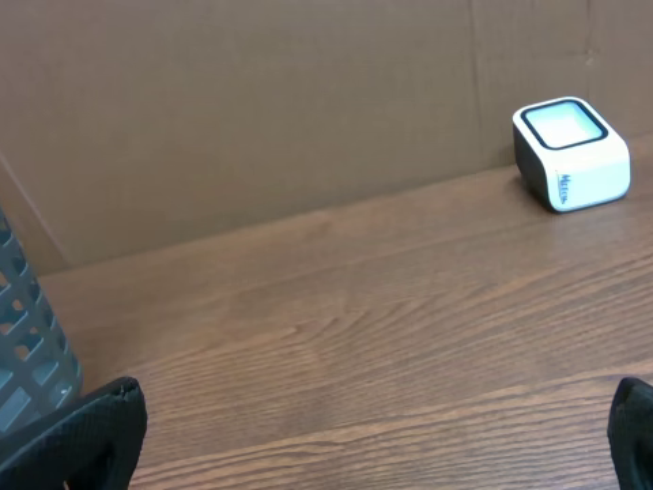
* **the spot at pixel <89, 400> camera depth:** 8.5cm
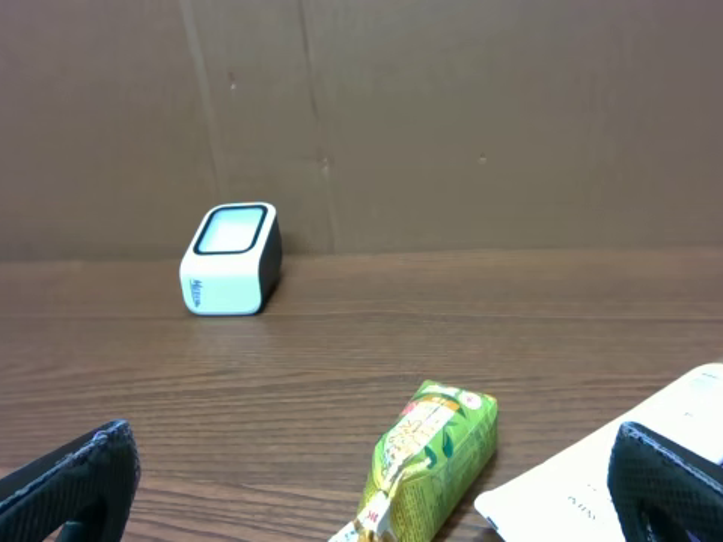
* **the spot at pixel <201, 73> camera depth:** 58.5cm
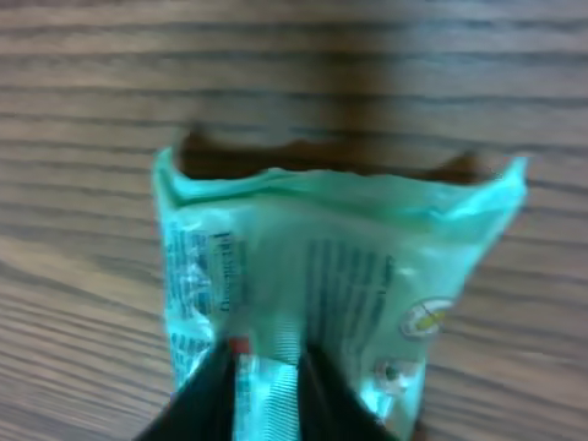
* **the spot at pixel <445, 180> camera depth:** 9.9cm
